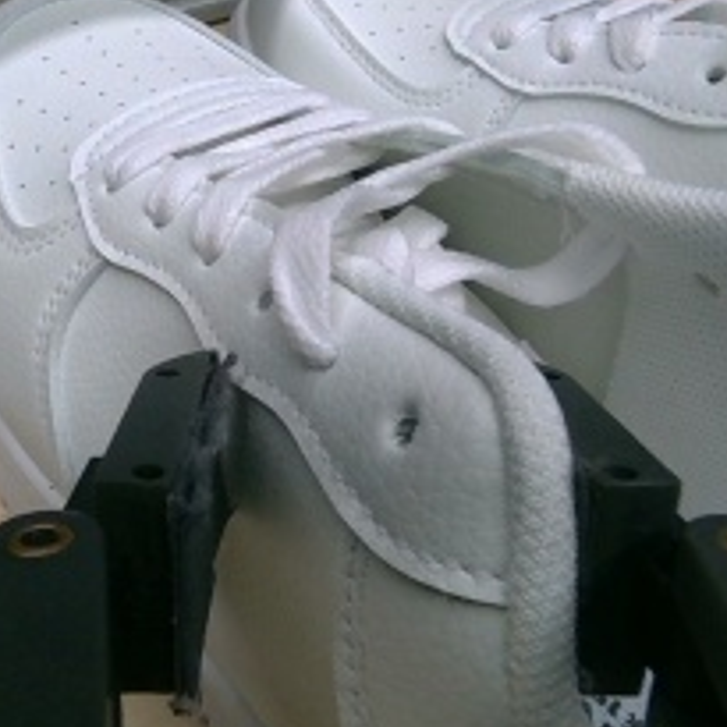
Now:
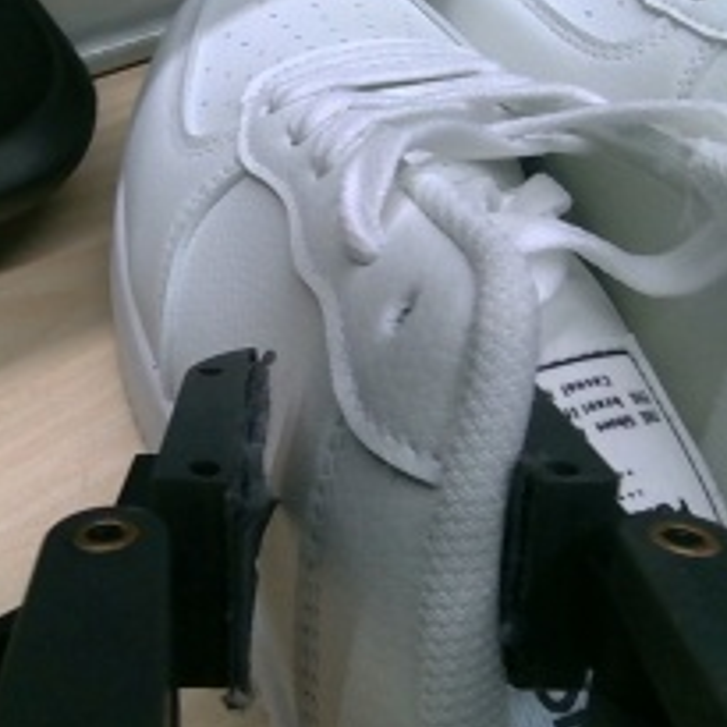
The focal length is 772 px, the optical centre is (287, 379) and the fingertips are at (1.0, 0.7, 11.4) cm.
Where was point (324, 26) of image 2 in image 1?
[125, 76]
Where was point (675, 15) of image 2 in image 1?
[481, 65]
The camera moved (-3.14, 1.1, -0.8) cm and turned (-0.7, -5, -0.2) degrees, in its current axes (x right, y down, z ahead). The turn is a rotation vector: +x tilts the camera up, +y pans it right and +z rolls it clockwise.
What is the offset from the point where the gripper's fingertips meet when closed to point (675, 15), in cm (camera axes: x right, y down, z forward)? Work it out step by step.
In image 1: (481, 65)
Lens distortion: small
Without the rotation = (481, 65) rotated by (0.7, 5, 0.2) degrees = (557, 46)
Disparity in x = 557 - 675 = -118 px
Pixels from centre = 557 - 287 = 270 px
Depth = (focal length * move right - pixels from centre * move ahead) / disparity = (772 * (-3.14) - 270 * (-0.8)) / (-118) = (-2424.08 - (-216)) / (-118) = -2208.08 / (-118) = 18.7 cm
Right of the camera ≈ 9.6 cm
Down from the camera ≈ -8.9 cm
Offset = (right, down, depth) - fingertips = (9.6, -8.9, 18.7) - (1.0, 0.7, 11.4) = (8.6, -9.6, 7.3) cm
Is that point where the fingertips would close? no
